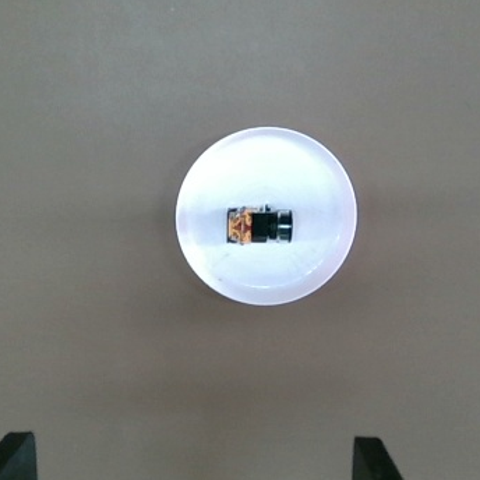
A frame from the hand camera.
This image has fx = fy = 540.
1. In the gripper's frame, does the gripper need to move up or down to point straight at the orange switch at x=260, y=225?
Up.
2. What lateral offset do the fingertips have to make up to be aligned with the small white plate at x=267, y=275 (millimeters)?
50 mm to the right.
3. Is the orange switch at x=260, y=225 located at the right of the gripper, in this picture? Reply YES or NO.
YES.
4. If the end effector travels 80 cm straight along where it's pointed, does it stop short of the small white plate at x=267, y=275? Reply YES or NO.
NO.
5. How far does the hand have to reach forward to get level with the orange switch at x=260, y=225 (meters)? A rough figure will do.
0.39 m.
